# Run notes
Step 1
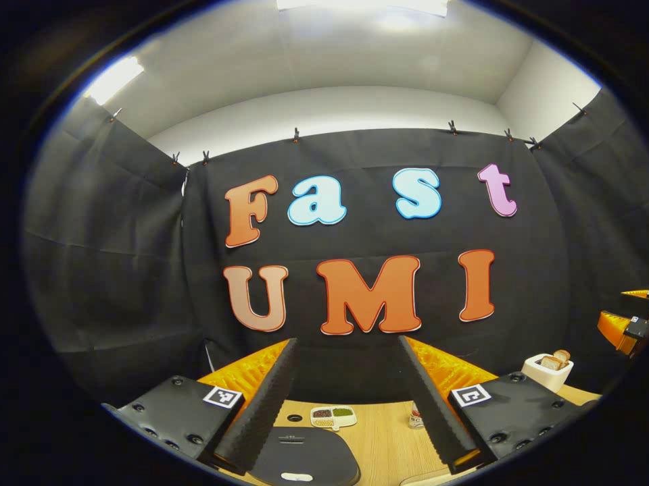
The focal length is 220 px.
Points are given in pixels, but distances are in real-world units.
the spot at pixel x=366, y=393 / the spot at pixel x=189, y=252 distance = 1.10m
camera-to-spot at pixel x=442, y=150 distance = 0.75m
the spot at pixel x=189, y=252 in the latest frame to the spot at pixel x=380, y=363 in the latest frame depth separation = 0.30m
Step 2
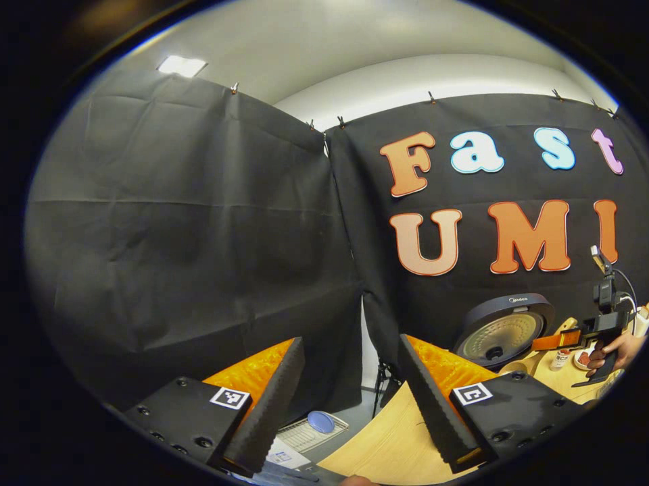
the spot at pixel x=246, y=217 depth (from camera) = 0.64m
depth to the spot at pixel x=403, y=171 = 0.93m
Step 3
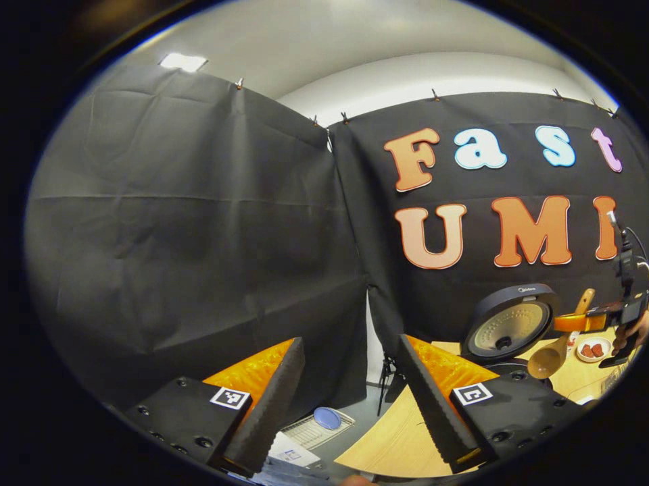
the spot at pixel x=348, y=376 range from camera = 1.03m
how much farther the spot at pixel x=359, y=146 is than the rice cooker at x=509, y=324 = 0.81m
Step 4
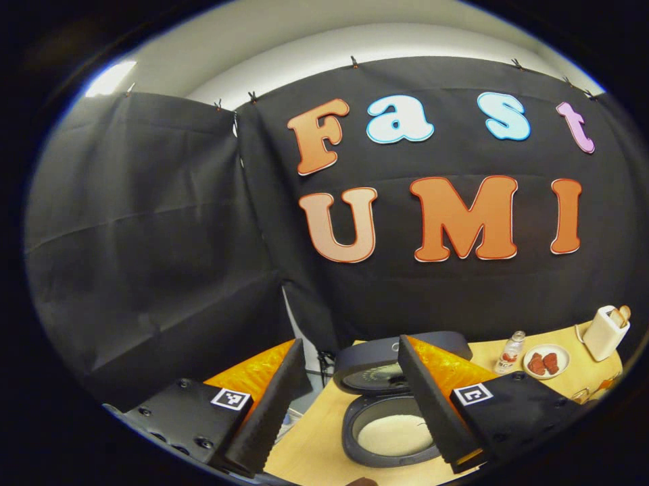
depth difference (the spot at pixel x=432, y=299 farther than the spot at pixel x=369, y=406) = 0.38m
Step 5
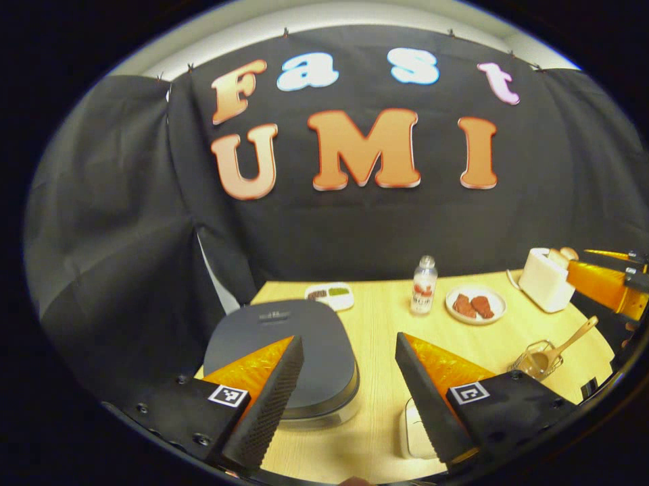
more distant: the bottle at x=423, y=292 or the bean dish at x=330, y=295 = the bean dish
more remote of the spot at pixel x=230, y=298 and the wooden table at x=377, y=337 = the spot at pixel x=230, y=298
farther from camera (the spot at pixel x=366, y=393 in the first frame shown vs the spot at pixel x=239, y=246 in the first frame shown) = the spot at pixel x=239, y=246 in the first frame shown
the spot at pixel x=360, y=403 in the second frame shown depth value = 1.12m
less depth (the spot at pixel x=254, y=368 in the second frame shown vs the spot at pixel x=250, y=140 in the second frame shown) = the spot at pixel x=254, y=368 in the second frame shown
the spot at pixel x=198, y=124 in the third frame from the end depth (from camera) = 0.48m
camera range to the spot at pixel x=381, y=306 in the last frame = 0.64m
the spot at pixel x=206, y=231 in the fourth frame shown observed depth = 0.73m
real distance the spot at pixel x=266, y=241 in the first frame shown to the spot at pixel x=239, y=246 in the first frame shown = 0.14m
